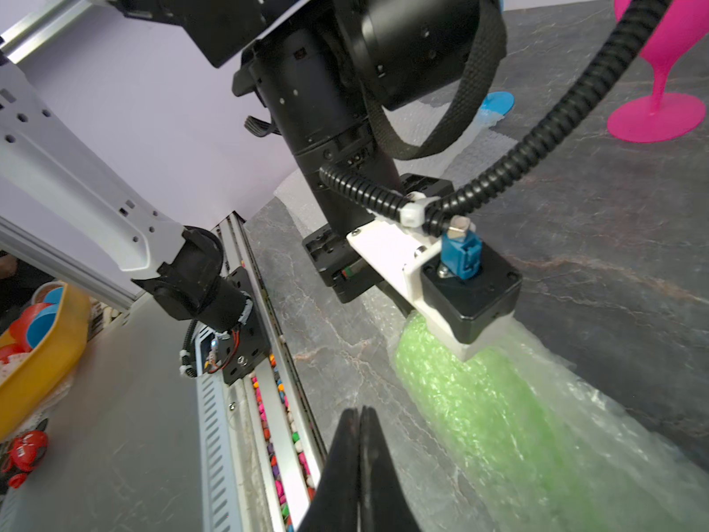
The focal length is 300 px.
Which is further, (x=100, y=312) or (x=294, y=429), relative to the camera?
(x=100, y=312)

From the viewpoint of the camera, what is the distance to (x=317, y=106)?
14.2 cm

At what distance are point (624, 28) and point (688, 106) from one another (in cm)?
35.4

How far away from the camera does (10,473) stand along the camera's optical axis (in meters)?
0.471

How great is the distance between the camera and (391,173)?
0.173 meters

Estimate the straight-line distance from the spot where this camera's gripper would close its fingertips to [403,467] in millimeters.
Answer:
183

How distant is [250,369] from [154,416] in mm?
165

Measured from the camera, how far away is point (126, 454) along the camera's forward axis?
0.402 meters

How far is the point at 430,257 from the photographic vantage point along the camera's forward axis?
12.2 centimetres

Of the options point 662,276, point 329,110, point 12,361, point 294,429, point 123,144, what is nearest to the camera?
point 329,110

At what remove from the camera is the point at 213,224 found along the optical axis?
676 millimetres

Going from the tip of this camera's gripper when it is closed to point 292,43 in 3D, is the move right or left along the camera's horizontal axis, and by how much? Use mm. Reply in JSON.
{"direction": "left", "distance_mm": 28}

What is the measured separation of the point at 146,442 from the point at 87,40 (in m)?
0.560

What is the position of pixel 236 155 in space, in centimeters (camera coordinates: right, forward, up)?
(-24.7, 62.3, 21.7)

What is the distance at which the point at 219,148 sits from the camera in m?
0.603

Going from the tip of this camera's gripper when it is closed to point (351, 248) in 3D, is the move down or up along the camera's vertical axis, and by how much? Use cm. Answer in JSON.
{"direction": "up", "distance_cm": 5.8}

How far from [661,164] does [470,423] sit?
1.001 ft

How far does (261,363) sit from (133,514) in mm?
200

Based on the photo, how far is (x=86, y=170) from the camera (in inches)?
10.19

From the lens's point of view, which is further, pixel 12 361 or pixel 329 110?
pixel 12 361

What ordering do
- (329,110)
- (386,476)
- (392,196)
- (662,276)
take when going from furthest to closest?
(662,276) > (329,110) > (392,196) > (386,476)

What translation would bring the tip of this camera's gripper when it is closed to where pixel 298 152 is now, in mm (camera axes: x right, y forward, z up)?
(-30, 59, 104)

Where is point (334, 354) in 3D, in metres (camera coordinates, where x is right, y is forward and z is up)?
(-0.022, 0.335, -0.091)

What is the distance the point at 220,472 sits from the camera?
1.052 ft

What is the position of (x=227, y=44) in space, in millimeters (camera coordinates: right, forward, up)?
(-49, 113, 79)

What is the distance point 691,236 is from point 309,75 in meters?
0.312

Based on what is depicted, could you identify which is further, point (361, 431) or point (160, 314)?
point (160, 314)
